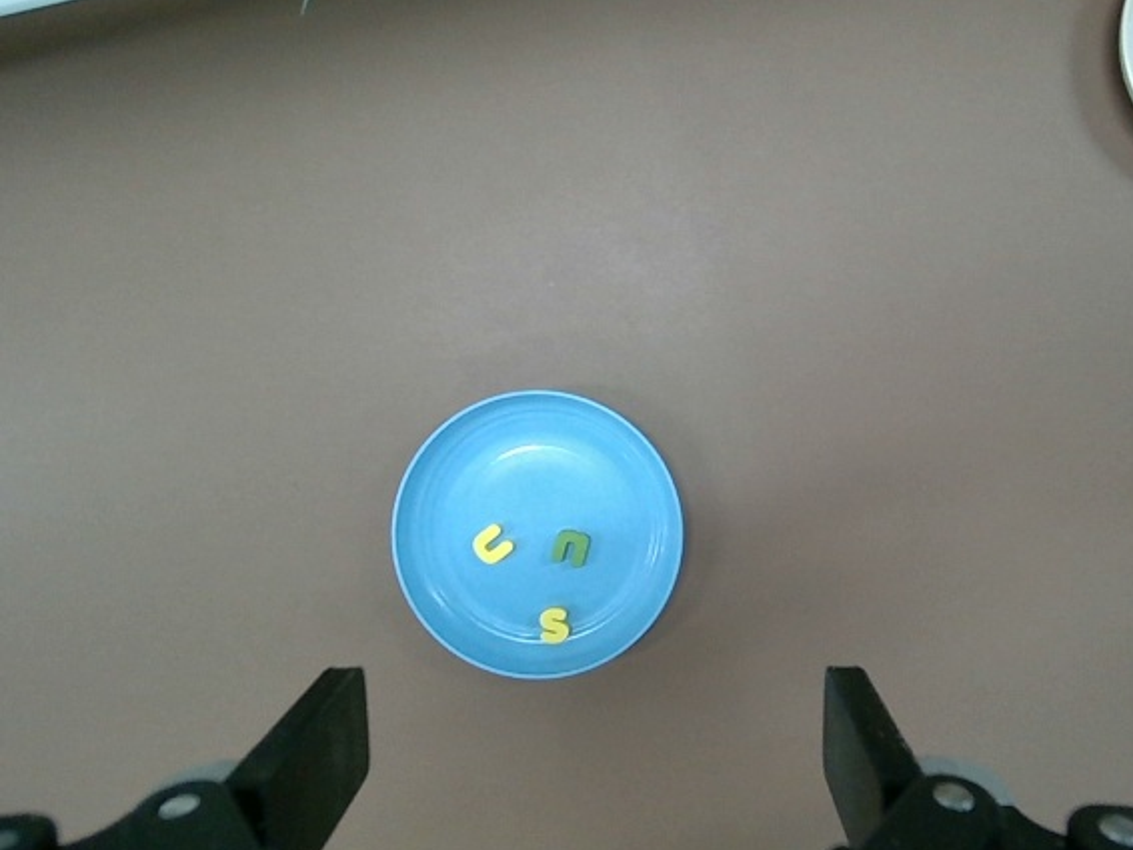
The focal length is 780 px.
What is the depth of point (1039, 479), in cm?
55.7
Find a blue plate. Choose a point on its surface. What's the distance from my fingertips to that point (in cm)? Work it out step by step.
Where the fingertips would meet: pixel (597, 683), depth ≈ 16.4 cm
Blue plate: pixel (545, 467), depth ≈ 54.5 cm
Forward = object depth − fingertip depth = 54.5 − 16.4 = 38.1 cm
Right of the fingertips ≈ -6.1 cm
Down from the fingertips ≈ -0.9 cm
Distance = √(forward² + right² + down²) = √(38.1² + (-6.1)² + (-0.9)²) = 38.6 cm
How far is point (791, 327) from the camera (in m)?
0.552
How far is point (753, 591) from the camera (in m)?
0.555
